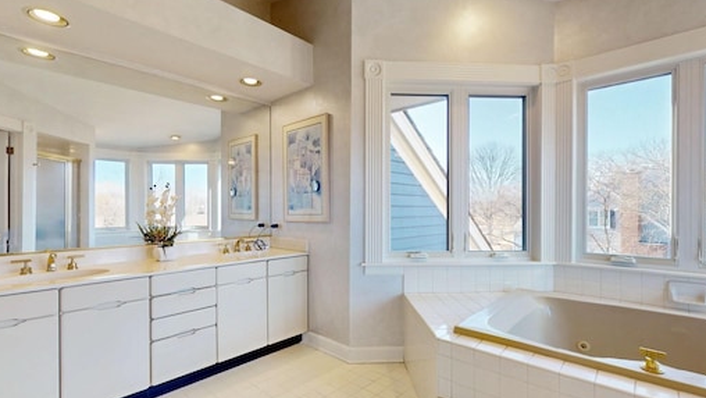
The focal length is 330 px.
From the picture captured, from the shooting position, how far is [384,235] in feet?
8.17

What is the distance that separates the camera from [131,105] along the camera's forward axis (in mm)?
2419

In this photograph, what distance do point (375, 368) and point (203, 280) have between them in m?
1.35

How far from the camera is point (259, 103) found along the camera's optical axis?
302 centimetres

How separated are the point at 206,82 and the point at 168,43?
608 mm

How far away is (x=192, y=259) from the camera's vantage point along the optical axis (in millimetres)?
2402

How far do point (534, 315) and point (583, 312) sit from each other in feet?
1.04

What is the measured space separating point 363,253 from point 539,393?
1405 millimetres

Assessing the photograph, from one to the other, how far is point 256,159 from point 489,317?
2.28m

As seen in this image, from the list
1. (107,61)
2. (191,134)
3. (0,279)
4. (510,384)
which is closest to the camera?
(510,384)

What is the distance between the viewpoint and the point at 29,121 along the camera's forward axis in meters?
2.04

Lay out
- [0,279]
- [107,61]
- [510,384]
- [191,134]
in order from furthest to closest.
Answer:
[191,134], [107,61], [0,279], [510,384]

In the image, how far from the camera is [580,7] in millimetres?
2483

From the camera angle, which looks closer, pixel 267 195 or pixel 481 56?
pixel 481 56

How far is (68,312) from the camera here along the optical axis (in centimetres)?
163

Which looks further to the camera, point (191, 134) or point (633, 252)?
point (191, 134)

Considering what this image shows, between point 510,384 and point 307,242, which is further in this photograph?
point 307,242

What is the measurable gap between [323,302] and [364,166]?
45.3 inches

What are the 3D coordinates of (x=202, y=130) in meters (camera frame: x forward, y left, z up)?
(2.79, 1.25, 0.57)

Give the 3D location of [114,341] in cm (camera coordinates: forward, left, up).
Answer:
(177, 127, -76)

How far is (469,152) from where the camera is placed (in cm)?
258

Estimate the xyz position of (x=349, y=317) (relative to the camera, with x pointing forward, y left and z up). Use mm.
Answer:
(2478, 24, -904)

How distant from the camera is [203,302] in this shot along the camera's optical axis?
2.13 m
